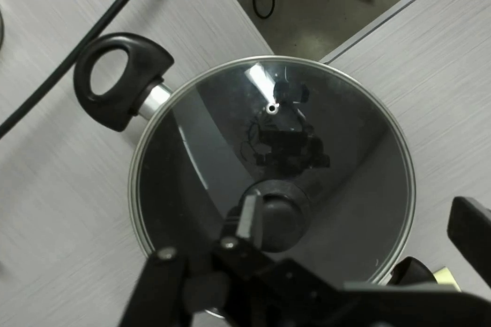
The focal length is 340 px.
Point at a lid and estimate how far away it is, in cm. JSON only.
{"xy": [273, 127], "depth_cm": 26.9}
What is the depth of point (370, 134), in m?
0.277
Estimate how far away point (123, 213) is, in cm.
41.4
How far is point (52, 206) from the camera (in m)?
0.412
